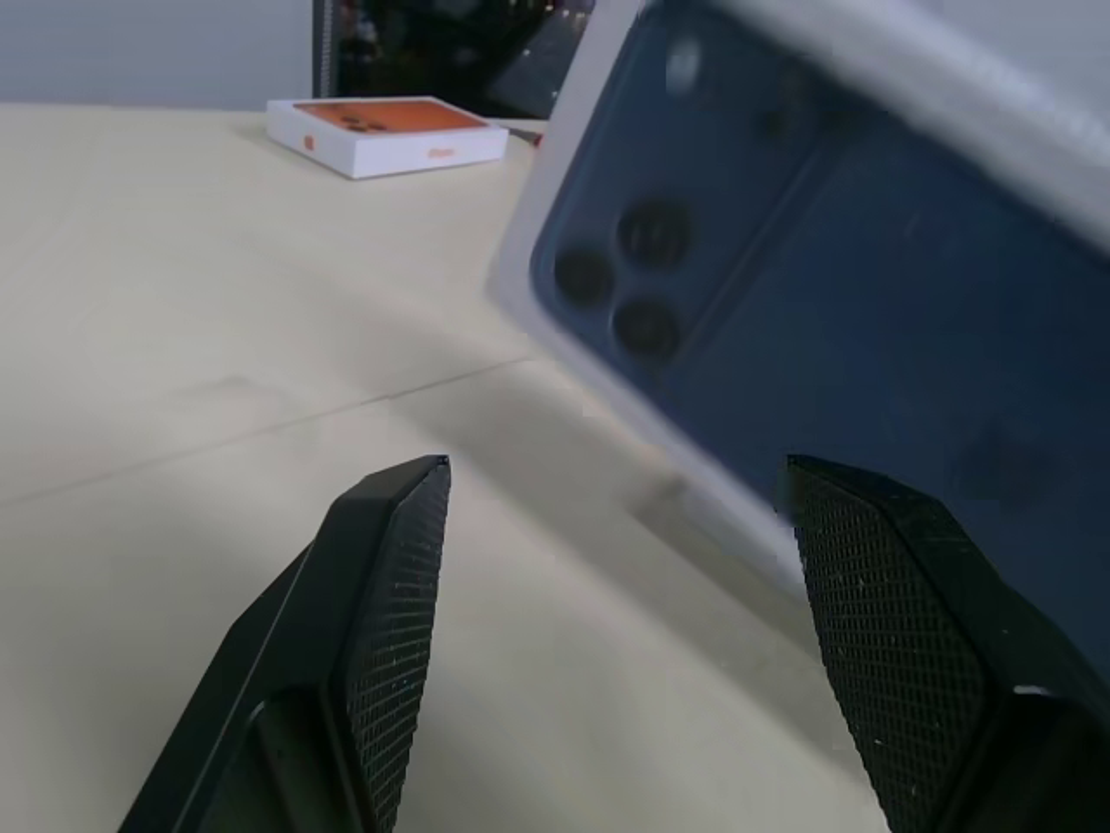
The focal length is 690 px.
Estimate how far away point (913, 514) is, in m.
0.076
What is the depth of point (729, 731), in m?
0.195
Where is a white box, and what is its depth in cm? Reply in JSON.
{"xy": [365, 137], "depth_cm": 48.5}
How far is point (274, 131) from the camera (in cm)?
50.8
